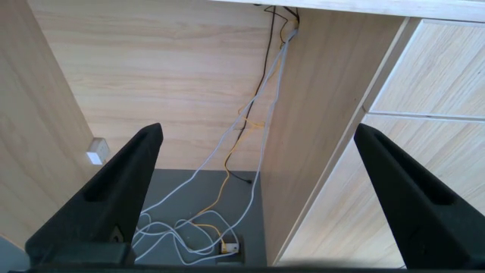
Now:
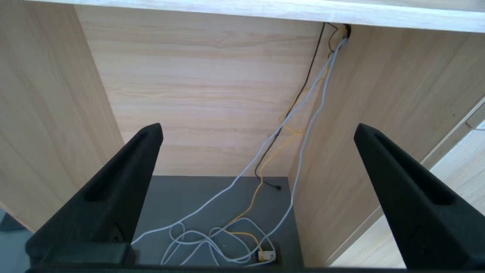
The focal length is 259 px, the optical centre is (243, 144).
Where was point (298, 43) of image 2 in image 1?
[251, 35]
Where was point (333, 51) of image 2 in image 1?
[284, 42]
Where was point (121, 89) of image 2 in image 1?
[82, 80]
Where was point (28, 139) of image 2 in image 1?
out of view
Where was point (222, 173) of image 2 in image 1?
[193, 166]
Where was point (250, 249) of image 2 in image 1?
[213, 241]
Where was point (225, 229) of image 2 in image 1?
[191, 221]
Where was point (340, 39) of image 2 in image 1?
[291, 31]
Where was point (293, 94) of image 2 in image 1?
[253, 87]
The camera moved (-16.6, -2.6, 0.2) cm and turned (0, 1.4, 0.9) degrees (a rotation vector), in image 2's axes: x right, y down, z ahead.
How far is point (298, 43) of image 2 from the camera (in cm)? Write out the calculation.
In image 1: (251, 35)
Lens distortion: small
Corrected for the turn = (251, 35) rotated by (0, -1.4, -0.9) degrees = (243, 35)
Disparity in x = 243 - 298 = -55 px
Pixels from centre = 243 - 243 = 0 px
Depth = (focal length * move right - pixels from centre * move ahead) / disparity = (259 * (-16.6) - 0 * 0.2) / (-55) = (-4299.4 - 0) / (-55) = -4299.4 / (-55) = 78.2 cm
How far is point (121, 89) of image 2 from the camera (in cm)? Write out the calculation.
In image 1: (82, 80)
Lens distortion: small
Corrected for the turn = (82, 80) rotated by (0, -1.4, -0.9) degrees = (72, 82)
Disparity in x = 72 - 121 = -49 px
Pixels from centre = 72 - 243 = -171 px
Depth = (focal length * move right - pixels from centre * move ahead) / disparity = (259 * (-16.6) - (-171) * 0.2) / (-49) = (-4299.4 - (-34.2)) / (-49) = -4265.2 / (-49) = 87.0 cm
